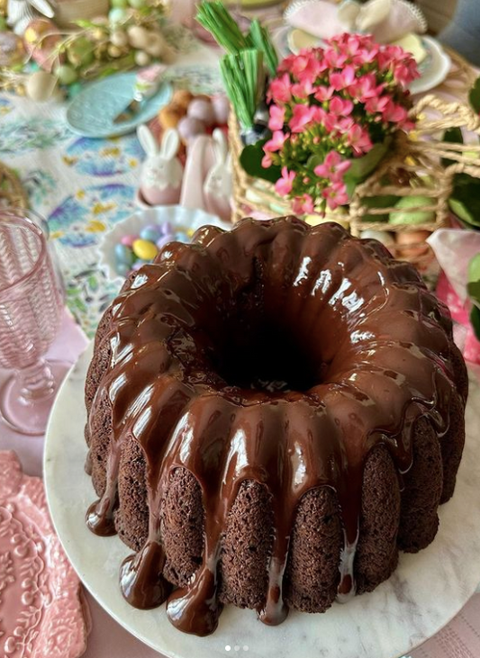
How far does the white ceramic bunny at [219, 179] lie from the point of view of this shot? In cm, please.
91
Is the green leaf at [366, 163] set back farther from the camera than the chocolate bundt cake at [269, 422]? Reply YES or NO.
YES
what is distance of the glass stem at [36, 383] to the camera
In cm, please.
80
Quick one: depth of point [393, 1]? In cm, please.
102
Is point [409, 249] more distant from the camera than 200 cm? Reply YES or NO.
NO
